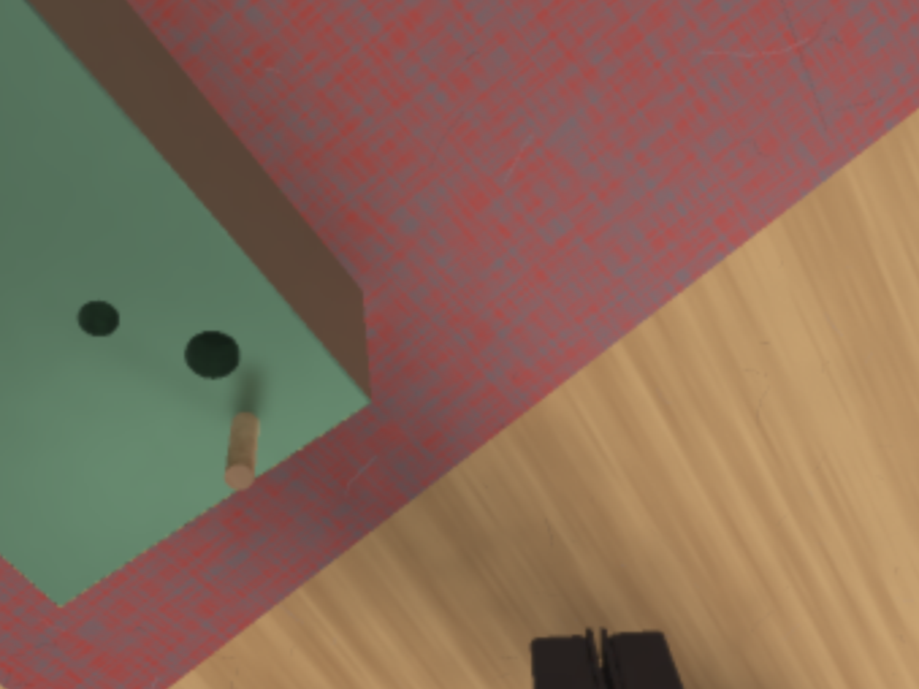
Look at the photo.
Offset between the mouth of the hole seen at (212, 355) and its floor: 0.014 m
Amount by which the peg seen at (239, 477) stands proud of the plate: 0.018 m
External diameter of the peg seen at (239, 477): 0.005 m
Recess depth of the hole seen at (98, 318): 0.007 m
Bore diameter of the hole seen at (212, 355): 0.010 m
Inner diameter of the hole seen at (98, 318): 0.007 m
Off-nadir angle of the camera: 29 deg
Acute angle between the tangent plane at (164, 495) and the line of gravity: 90 deg
